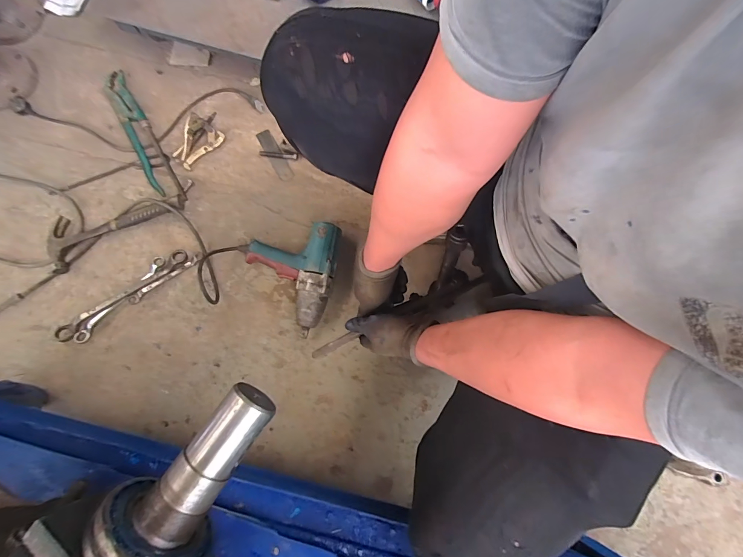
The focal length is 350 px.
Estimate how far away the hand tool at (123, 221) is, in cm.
81.3
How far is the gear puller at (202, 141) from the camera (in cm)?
84.5
